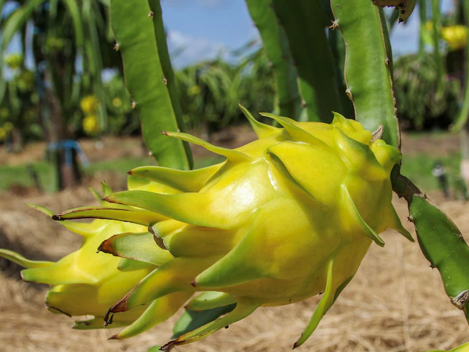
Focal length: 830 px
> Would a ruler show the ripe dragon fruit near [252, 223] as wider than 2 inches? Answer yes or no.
yes
